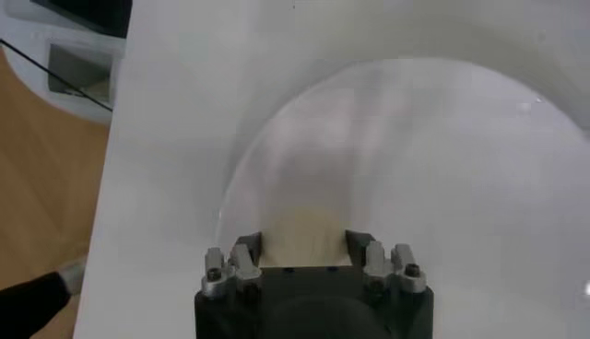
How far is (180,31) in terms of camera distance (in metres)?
0.264

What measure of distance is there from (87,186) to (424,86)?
1.158 metres

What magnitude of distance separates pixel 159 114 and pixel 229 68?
7.4 cm

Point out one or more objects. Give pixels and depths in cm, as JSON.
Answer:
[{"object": "bun", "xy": [303, 241], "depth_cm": 22.9}, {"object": "plate", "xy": [442, 165], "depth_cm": 24.9}]

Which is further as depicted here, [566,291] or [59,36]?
[59,36]

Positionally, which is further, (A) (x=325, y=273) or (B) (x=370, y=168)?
(B) (x=370, y=168)

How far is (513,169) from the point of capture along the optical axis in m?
0.244

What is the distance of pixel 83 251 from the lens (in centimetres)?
104.2

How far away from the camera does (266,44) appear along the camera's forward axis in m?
0.261

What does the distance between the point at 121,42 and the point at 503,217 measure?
34.88 inches

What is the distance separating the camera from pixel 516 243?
0.247 metres

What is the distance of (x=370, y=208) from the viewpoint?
0.831 feet

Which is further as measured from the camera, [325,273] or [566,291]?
[566,291]

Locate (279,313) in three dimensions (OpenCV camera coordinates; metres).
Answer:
(-0.007, 0.058, 0.128)

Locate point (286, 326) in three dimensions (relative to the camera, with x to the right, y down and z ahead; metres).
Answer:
(-0.004, 0.060, 0.120)

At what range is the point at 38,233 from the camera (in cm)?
104.8

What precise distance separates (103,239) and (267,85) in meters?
0.199

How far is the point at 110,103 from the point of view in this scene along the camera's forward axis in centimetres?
80.7
